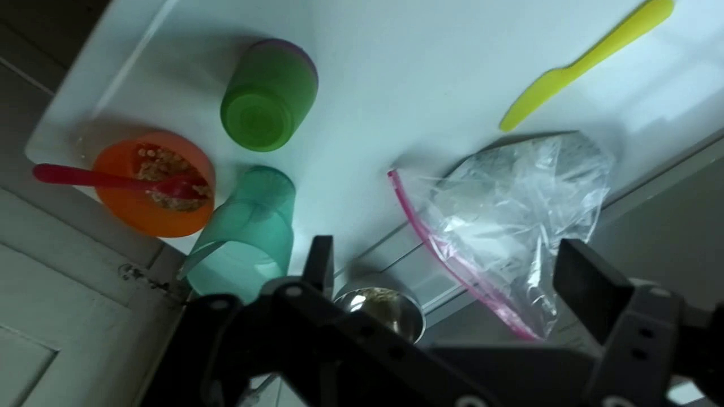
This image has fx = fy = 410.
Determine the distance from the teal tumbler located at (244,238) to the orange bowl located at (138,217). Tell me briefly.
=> About 183 millimetres.
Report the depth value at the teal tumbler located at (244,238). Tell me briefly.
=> Depth: 346 millimetres.
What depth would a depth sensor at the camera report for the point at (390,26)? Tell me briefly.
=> Maybe 369 millimetres.
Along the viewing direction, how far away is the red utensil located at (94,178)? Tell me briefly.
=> Looks like 403 millimetres.
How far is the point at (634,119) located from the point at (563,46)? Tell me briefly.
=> About 114 millimetres.
